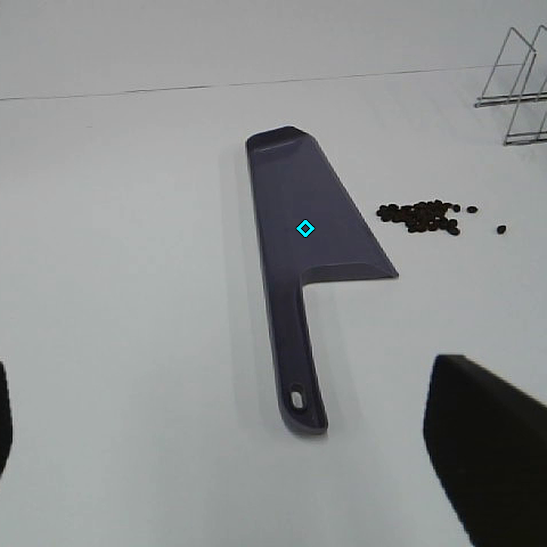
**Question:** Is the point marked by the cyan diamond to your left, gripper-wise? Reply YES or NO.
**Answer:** NO

